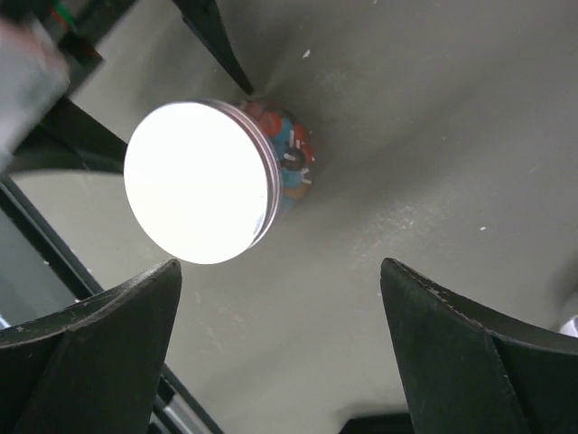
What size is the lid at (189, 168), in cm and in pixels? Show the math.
Real size ≈ 8.2 cm
Opposite edges: (160, 108), (232, 257)
Size in pixels = √((232 - 160)² + (257 - 108)²) = 165 px
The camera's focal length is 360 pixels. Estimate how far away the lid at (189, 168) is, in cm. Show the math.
Depth = focal length × real size / size in pixels = 360 × 8.2 / 165 = 17.9 cm
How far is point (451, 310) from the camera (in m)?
0.092
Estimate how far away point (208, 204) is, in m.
0.179
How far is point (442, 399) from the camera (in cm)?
9.1
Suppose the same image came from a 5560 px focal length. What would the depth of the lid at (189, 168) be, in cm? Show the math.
Depth = focal length × real size / size in pixels = 5560 × 8.2 / 165 = 276.3 cm
